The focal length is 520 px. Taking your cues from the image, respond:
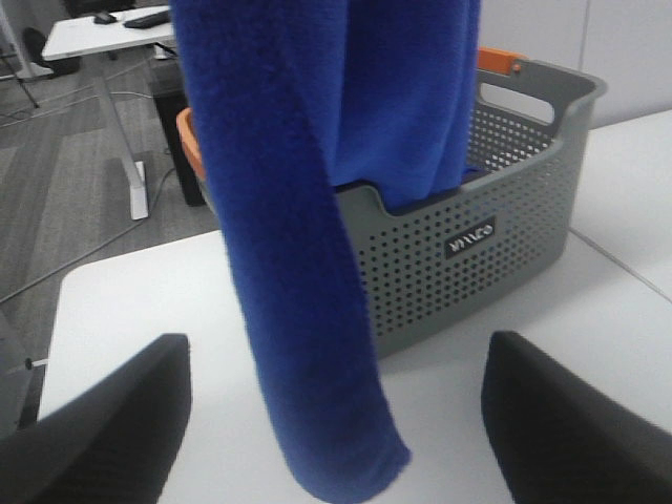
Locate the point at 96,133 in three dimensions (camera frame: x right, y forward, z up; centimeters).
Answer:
(-127.2, 280.8, 53.0)

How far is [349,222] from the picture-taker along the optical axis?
38.3 cm

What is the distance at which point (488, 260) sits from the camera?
489 mm

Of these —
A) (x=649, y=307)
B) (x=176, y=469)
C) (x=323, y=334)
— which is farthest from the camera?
(x=649, y=307)

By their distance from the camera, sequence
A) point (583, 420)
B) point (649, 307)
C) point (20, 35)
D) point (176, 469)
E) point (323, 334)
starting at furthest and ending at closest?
point (20, 35), point (649, 307), point (176, 469), point (323, 334), point (583, 420)

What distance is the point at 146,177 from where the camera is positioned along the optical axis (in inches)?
91.67

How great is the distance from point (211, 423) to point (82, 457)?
1.274 feet

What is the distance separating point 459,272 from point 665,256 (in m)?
0.260

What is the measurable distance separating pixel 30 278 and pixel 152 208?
0.501m

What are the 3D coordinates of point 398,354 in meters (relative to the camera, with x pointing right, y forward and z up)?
(0.057, 0.481, -0.110)

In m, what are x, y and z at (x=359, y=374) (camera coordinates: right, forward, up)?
(0.006, 0.139, -0.037)

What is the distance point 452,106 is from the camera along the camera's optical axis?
0.314 metres

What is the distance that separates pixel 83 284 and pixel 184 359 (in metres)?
0.565

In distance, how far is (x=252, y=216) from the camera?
0.134 metres

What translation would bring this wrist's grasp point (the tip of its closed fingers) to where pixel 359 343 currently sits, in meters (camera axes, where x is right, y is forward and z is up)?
(0.006, 0.017, 0.002)

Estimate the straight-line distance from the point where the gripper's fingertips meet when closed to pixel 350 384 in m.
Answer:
0.021

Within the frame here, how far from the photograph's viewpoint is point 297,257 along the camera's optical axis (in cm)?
13.3

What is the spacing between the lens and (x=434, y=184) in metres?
0.403

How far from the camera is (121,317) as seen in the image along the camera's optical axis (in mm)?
558

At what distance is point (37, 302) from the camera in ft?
5.551

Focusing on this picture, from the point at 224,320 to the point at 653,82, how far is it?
76.9 centimetres

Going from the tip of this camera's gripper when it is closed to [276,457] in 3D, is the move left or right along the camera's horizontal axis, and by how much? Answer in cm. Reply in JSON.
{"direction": "left", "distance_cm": 4.5}

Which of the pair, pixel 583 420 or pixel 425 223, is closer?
pixel 583 420

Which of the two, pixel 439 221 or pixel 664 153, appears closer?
pixel 439 221

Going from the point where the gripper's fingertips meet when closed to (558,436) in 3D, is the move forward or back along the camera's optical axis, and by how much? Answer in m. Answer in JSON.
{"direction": "back", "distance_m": 0.034}

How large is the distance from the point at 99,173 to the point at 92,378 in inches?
84.40

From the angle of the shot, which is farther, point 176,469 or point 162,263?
point 162,263
